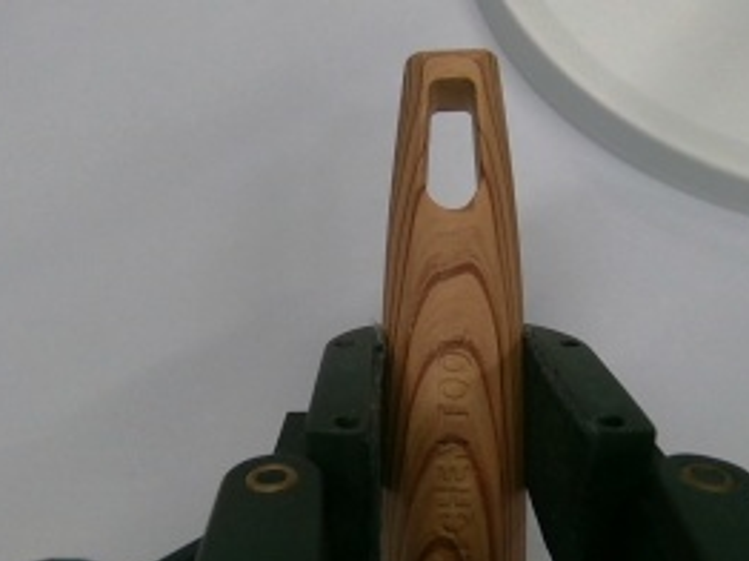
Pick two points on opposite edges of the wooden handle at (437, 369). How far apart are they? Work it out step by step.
Physical span ≈ 2.0 cm
Endpoints: (390, 369), (518, 369)
Span in pixels = 518 − 390 = 128 px
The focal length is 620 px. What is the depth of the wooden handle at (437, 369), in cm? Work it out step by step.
Depth = focal length × physical span ÷ span in pixels = 620 × 2.0 ÷ 128 = 9.7 cm
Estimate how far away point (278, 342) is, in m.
0.150
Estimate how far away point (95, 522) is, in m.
0.136
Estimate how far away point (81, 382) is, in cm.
14.6
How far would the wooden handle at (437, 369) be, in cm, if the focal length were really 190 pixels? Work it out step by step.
Depth = focal length × physical span ÷ span in pixels = 190 × 2.0 ÷ 128 = 3.0 cm
